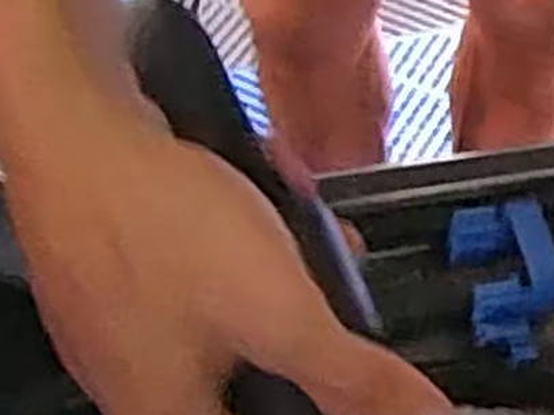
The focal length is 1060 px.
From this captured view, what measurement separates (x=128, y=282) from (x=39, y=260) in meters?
0.026

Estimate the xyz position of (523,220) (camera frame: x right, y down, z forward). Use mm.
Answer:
(112, 6, 475)

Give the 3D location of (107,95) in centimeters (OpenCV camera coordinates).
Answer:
(-4.1, -2.7, 25.7)

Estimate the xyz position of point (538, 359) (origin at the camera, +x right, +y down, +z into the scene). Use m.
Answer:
(0.114, 0.066, 0.454)

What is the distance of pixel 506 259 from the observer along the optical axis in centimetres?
48.3

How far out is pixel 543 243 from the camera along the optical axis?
1.538ft

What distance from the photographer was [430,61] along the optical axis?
1334mm

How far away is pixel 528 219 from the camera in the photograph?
475 mm

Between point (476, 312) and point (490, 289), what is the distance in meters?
0.012

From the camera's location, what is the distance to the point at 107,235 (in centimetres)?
25.1

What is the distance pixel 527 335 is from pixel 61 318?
9.87 inches

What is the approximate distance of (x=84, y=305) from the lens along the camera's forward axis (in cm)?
25.8

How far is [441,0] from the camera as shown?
53.97 inches

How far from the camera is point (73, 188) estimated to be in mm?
253

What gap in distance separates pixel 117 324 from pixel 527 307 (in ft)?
0.837

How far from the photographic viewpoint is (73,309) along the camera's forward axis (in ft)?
0.858
